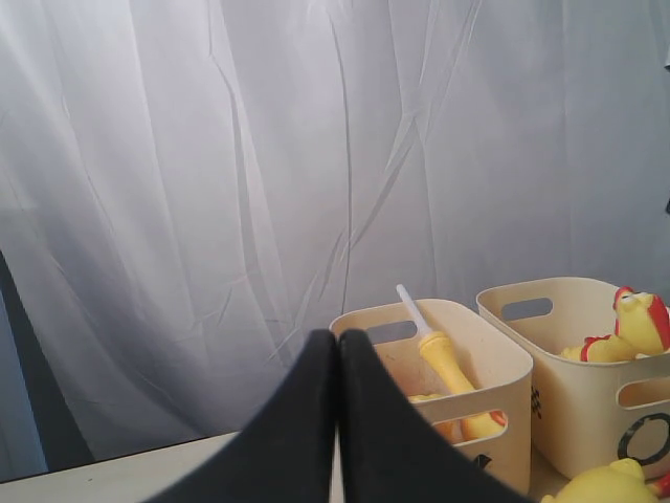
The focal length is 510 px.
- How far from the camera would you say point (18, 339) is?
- 94.2 cm
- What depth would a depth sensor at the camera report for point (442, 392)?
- 71.9 cm
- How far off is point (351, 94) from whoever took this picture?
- 80.9 cm
